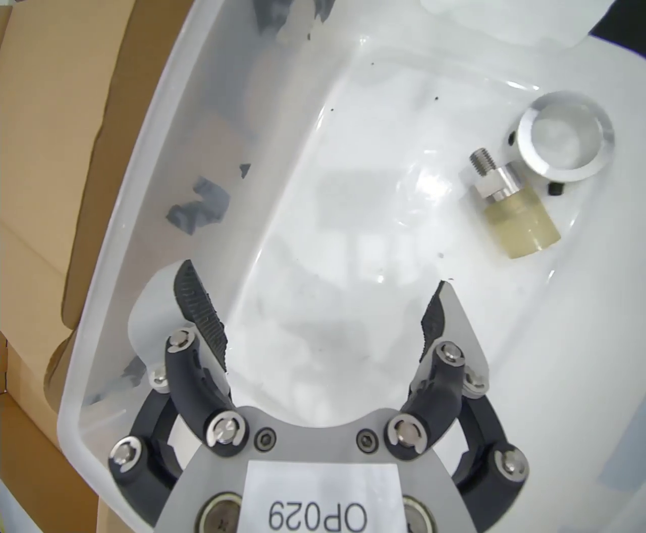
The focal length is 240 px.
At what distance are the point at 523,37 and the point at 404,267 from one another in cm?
15.9

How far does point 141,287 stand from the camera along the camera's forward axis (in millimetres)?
121

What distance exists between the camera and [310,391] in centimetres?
17.7

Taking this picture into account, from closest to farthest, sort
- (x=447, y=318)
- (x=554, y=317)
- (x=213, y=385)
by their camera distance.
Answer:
(x=213, y=385)
(x=447, y=318)
(x=554, y=317)

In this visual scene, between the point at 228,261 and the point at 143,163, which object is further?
the point at 228,261

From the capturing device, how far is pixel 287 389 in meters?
0.181

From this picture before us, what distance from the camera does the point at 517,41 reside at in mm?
130

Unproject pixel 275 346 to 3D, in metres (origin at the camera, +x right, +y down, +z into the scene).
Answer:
(-0.028, 0.056, 0.182)

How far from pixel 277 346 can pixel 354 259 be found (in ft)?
0.284

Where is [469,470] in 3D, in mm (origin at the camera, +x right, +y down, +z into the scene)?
(46, 59, 66)

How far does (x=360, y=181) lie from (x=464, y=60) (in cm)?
9.6

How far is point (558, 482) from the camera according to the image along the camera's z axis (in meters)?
0.135

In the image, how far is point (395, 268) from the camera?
15.6 centimetres

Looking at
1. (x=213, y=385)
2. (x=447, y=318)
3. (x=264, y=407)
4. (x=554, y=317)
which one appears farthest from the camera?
(x=264, y=407)

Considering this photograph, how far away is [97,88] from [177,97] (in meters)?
0.105

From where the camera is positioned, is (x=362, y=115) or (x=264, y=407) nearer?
(x=362, y=115)

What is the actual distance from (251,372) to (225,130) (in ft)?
0.548

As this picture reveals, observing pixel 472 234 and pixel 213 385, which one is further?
pixel 472 234

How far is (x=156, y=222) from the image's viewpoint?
0.376 ft

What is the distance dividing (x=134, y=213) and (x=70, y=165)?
0.118 metres

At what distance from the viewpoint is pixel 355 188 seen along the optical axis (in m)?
0.160

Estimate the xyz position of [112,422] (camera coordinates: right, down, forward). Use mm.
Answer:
(-113, 85, 127)

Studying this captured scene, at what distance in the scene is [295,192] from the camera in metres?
0.171
